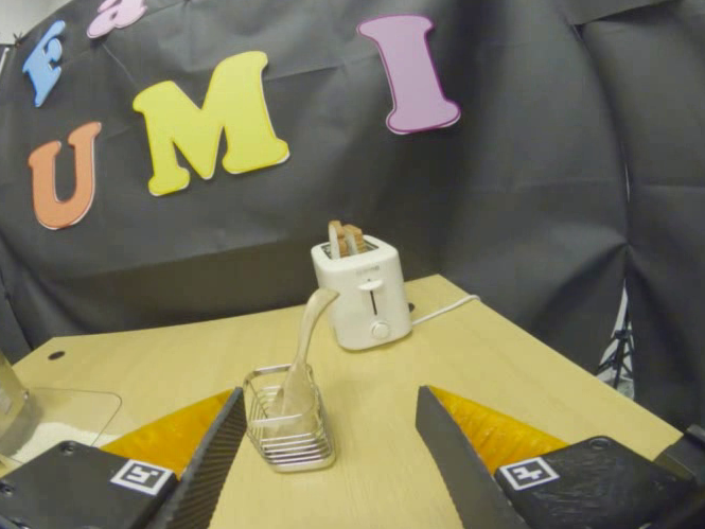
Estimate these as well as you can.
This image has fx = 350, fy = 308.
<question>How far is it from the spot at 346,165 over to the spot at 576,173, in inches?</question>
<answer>~20.3 inches</answer>
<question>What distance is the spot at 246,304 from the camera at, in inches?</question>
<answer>~30.0 inches</answer>
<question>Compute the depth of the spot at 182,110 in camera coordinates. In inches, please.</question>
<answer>~25.4 inches</answer>
